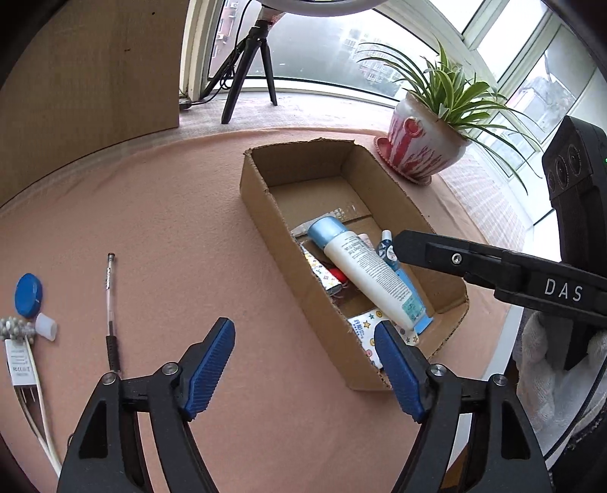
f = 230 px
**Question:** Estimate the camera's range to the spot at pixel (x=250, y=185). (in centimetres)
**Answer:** About 22.2 cm.

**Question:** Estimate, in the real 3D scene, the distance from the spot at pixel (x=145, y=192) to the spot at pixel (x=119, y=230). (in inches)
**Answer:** About 2.3 in.

